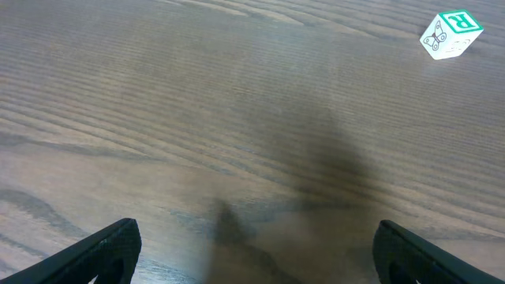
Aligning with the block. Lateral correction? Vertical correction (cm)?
18 centimeters to the right and 6 centimeters up
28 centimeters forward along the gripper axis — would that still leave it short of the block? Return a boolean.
false
